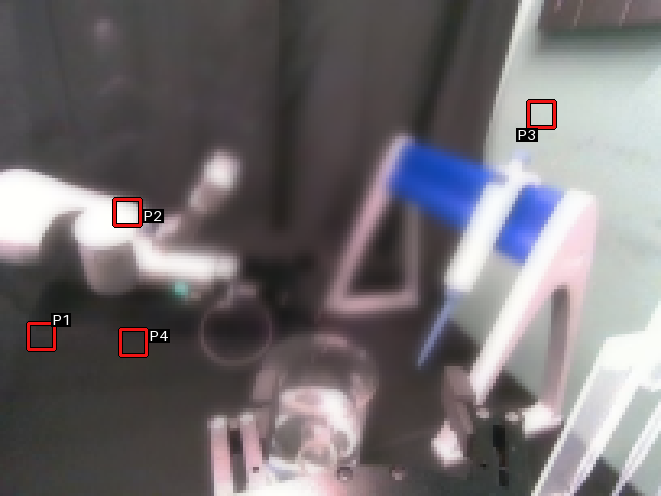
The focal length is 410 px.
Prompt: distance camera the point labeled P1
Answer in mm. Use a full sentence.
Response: Measured from the camera, the point labeled P1 is 505 mm away.

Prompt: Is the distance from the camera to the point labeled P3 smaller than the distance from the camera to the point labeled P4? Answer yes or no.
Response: no

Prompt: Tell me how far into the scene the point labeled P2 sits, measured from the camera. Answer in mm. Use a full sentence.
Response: The point labeled P2 is at a depth of 460 mm.

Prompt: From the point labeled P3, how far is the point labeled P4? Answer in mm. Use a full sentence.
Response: The actual distance between the point labeled P3 and the point labeled P4 is close to 835 mm.

